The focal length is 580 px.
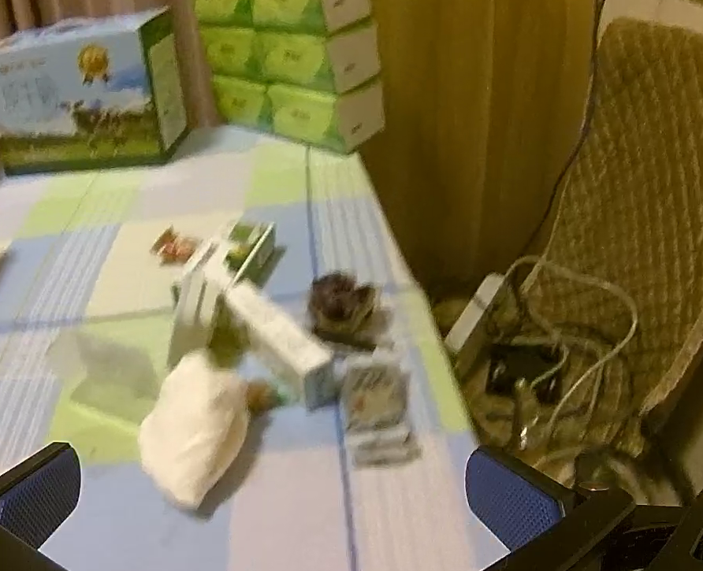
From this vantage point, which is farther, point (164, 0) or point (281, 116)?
point (164, 0)

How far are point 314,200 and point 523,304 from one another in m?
0.48

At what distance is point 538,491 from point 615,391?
83.5 centimetres

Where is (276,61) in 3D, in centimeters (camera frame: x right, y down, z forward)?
(-9.4, -29.8, 74.2)

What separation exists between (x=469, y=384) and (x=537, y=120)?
48.2 centimetres

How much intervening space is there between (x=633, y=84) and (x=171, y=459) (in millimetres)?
787

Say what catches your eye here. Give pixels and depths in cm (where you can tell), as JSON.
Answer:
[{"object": "clear plastic container", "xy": [109, 374]}, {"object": "long white carton", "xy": [279, 339], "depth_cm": 43.3}]

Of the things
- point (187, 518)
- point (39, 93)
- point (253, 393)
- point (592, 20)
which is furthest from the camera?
point (592, 20)

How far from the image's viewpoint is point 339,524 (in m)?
0.34

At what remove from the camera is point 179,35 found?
858 mm

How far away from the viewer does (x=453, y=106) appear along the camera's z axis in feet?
3.09

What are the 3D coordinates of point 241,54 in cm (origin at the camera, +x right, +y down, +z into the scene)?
(-14.7, -32.6, 77.6)

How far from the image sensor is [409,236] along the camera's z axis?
1.06 meters

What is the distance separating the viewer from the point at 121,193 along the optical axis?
0.71 meters

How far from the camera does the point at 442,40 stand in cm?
87.0

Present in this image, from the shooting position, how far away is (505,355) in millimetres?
915

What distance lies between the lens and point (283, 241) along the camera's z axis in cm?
60.8

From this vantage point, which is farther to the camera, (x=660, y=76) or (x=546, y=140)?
(x=546, y=140)
